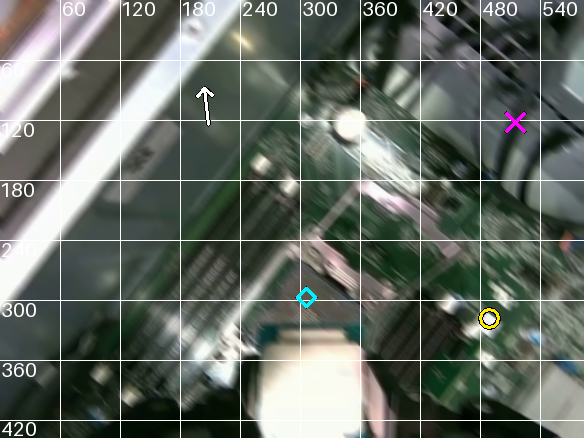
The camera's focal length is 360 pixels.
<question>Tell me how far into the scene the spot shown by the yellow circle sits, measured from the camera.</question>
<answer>0.227 m</answer>
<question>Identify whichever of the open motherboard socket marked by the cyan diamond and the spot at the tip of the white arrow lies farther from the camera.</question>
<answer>the open motherboard socket marked by the cyan diamond</answer>
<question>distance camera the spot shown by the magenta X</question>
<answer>0.169 m</answer>
